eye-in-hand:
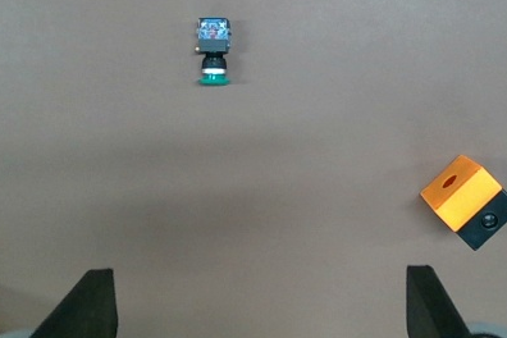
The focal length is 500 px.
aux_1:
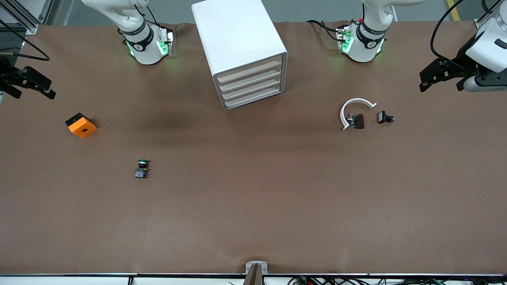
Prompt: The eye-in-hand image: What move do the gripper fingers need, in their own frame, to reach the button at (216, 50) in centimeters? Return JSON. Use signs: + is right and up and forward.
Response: {"right_cm": -7.7, "up_cm": 6.3, "forward_cm": 42.8}

